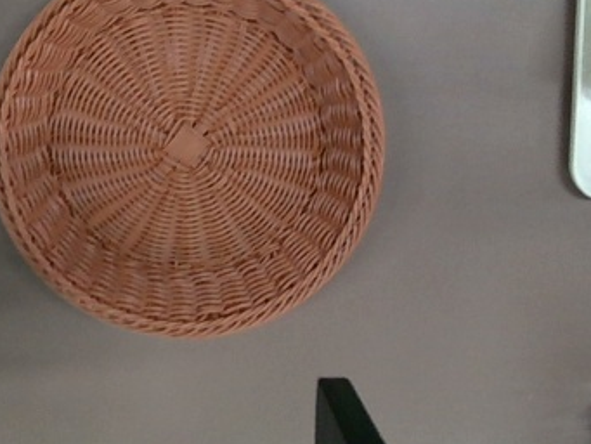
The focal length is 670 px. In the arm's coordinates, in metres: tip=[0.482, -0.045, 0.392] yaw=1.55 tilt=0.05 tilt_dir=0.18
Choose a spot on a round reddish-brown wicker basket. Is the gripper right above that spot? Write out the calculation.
Round reddish-brown wicker basket: at (184, 141)
Spot straight below the gripper: (184, 126)
Gap right in the picture: about -0.001 m
Gap up in the picture: about -0.012 m
Picture right, in the arm's axes = (cos(yaw), sin(yaw)) = (cos(1.55), sin(1.55)) = (0.021, 1.000)
Picture up, in the arm's axes = (-sin(yaw), cos(yaw)) = (-1.000, 0.021)
Move = gap right * picture right + gap up * picture up = -0.001 * (0.021, 1.000) + (-0.012) * (-1.000, 0.021) = (0.012, -0.001) m
Goal = tip + move = (0.482, -0.045) + (0.012, -0.001) = (0.494, -0.046) m
Length of the move = sqrt(0.012^2 + (-0.001)^2) = 0.012 m
Lined up (within 0.02 m)? 0.012 < 0.02, so yes
